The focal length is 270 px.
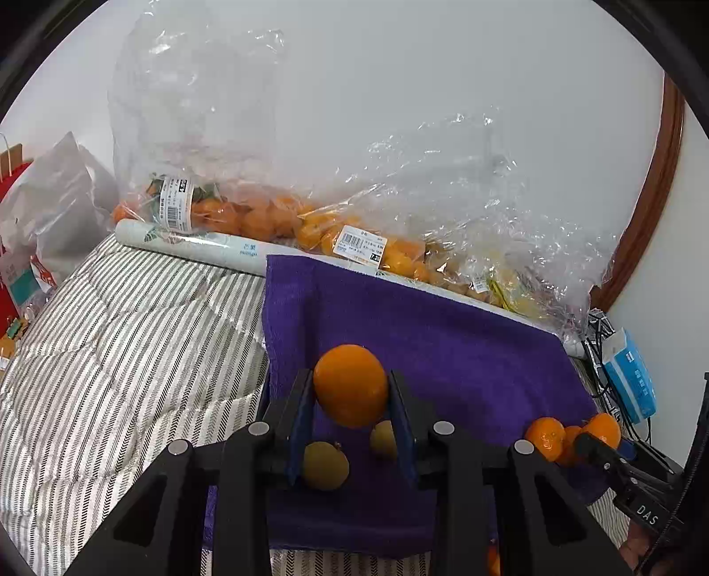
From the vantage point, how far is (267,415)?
0.09 metres

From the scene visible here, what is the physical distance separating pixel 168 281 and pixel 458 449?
26.0 centimetres

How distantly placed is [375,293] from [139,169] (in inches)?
10.54

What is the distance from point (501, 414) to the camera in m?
0.20

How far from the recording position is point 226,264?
248 mm

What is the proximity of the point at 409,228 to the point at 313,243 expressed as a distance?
0.12 m

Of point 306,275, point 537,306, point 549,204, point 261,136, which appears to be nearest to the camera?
point 306,275

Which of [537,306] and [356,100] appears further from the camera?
[537,306]

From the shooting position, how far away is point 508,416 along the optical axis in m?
0.20

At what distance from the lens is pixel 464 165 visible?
29.1cm

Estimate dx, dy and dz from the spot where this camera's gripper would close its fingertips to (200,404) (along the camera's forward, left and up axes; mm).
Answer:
(20, 97, -29)

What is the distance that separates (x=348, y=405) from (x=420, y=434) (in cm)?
3.5

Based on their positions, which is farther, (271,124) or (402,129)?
(402,129)

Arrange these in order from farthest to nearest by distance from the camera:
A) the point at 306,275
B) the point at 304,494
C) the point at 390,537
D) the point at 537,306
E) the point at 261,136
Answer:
the point at 537,306 > the point at 261,136 > the point at 306,275 > the point at 304,494 > the point at 390,537

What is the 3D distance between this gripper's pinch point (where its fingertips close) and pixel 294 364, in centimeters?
4.4

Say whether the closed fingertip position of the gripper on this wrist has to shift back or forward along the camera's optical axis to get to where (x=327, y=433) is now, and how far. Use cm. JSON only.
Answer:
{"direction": "forward", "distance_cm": 2.7}

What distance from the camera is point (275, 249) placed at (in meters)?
0.24

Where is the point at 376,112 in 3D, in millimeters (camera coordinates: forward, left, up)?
(245, -29, 216)

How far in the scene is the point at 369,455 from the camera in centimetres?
15.3

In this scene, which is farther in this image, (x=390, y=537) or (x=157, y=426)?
(x=157, y=426)

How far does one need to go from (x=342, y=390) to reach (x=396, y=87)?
0.31m

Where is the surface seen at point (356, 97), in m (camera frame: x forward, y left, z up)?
(0.234, -0.007, 0.231)

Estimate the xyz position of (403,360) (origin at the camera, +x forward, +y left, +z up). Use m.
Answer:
(0.223, -0.045, -0.045)

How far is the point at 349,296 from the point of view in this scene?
237 millimetres

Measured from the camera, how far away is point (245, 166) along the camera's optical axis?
0.27 metres

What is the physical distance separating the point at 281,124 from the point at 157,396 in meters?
0.28

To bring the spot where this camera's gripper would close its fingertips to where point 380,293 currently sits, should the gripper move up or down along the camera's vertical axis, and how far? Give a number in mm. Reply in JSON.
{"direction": "up", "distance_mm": 47}
